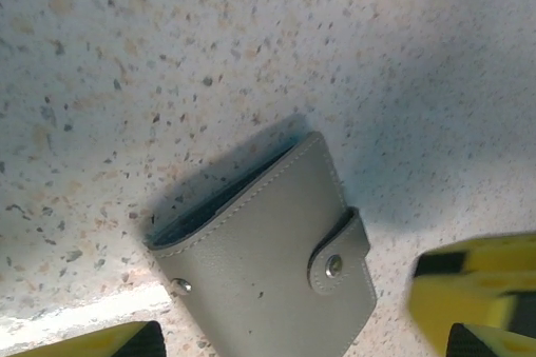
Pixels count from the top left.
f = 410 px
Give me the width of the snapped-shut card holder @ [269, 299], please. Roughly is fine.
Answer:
About 82mm across.
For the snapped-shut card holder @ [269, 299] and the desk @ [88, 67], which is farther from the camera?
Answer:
The snapped-shut card holder, it's more distant.
